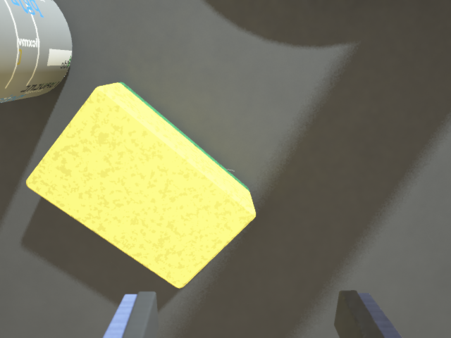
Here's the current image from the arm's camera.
- Find the depth of the surface at [222, 231]. Roughly is fine. Tell me briefly.
- It's about 0.18 m away.
- I want to touch the sponge. How should I move, in my own frame? Roughly is fine. Tell me briefly.
- 0.05 m left, 0.02 m up and 0.08 m forward in the gripper frame.
- What's the sideways correction so the jaws line up with the surface at [94, 255]? Roughly is fine. Tell me briefly.
- Looks like 0.10 m left.
- The surface at [94, 255]: how far in front of the fingers, along the direction the hand points? Roughly is fine. Tell me briefly.
- About 0.11 m.
- Say whether the surface at [237, 315] is less than 0.2 m from the pincer tips. Return a boolean.
- true
